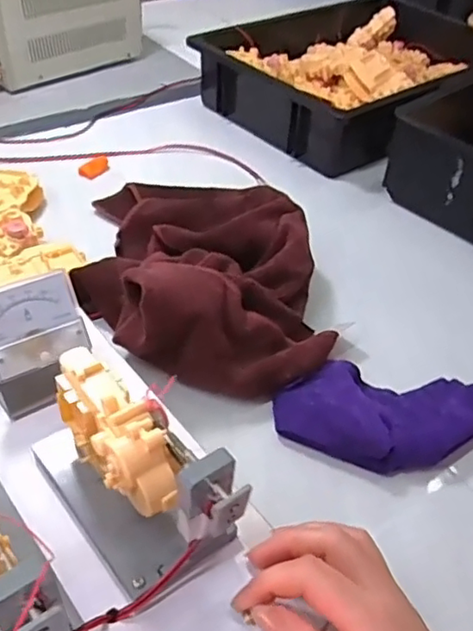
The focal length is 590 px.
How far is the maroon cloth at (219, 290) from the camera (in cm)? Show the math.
Edge pixels: (70, 280), (311, 280)
Real size ~ 23.4 cm
Size in the image = 311 - 70 = 241 px
Distance from the camera = focal length * real size / size in the image = 590 * 23.4 / 241 = 57.3 cm
